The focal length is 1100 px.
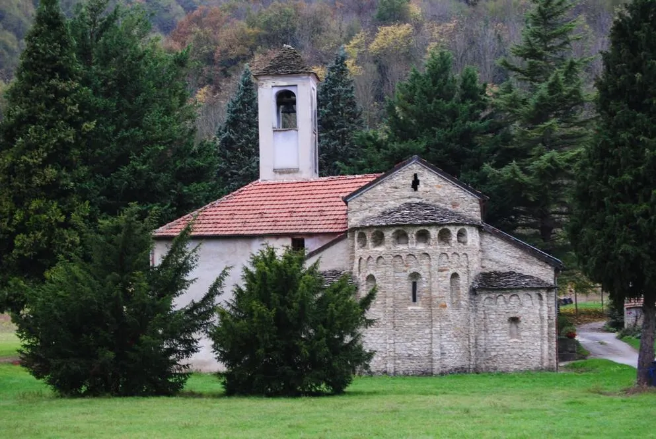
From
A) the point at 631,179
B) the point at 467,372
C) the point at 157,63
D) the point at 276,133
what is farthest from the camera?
the point at 157,63

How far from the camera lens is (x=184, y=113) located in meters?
50.6

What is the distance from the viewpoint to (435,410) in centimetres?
2175

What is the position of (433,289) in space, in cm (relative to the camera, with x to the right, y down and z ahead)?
(313, 209, 3291)

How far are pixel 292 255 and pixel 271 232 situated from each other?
987cm

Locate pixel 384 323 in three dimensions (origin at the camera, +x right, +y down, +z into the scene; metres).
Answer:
(1.70, 3.10, 33.03)

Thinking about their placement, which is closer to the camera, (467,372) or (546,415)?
(546,415)

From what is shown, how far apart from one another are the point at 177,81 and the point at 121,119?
19.3ft

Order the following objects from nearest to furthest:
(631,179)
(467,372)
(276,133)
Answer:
(631,179) < (467,372) < (276,133)

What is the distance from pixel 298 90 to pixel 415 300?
10817 millimetres

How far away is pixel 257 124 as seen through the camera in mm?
65688

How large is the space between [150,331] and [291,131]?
53.6 feet

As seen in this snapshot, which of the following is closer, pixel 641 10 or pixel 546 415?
pixel 546 415

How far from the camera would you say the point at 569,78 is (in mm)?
46375

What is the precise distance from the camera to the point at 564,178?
44.7m

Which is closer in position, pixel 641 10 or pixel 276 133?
pixel 641 10

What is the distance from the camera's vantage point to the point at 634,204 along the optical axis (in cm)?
2612

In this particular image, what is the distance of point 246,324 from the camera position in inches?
986

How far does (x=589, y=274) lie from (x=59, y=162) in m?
21.2

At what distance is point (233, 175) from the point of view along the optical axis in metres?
63.2

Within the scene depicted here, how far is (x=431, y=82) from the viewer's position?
163 feet

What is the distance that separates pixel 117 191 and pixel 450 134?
46.7ft

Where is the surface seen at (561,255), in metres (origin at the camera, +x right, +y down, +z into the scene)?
(9.79, 1.53, 46.34)
